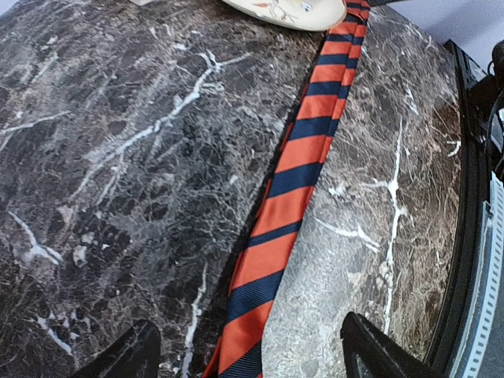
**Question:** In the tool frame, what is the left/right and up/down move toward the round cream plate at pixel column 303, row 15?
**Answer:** The offset is 7.3 centimeters right and 17.6 centimeters up.

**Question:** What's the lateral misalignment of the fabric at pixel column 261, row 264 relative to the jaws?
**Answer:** Just about 0.9 centimeters right.

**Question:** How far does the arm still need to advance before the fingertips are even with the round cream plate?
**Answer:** 30.5 centimeters from the fingertips.

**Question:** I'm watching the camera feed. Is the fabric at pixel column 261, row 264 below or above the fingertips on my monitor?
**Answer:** The fabric at pixel column 261, row 264 appears above the fingertips in the photo.

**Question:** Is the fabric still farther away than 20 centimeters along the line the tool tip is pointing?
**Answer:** No

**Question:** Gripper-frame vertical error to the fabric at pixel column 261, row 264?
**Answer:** The gripper's vertical error to the fabric at pixel column 261, row 264, expressed in its own frame, is 3.8 centimeters down.

